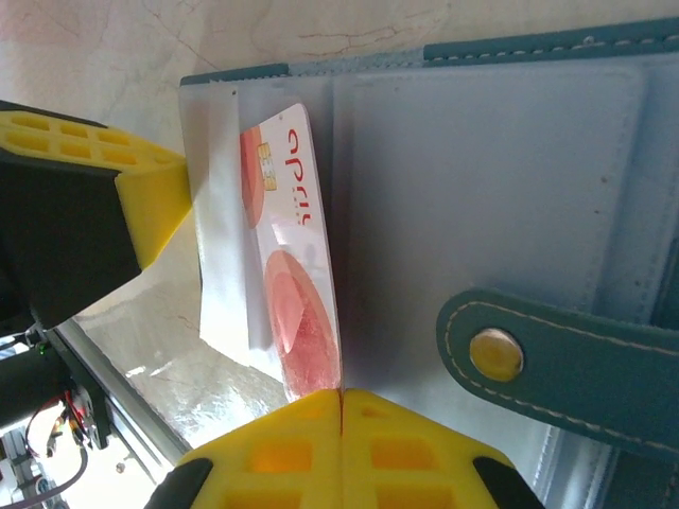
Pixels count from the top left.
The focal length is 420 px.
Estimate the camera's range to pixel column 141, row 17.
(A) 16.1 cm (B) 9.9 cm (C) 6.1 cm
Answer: A
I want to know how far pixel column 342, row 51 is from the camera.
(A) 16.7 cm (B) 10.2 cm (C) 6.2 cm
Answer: B
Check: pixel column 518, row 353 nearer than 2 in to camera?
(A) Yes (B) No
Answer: B
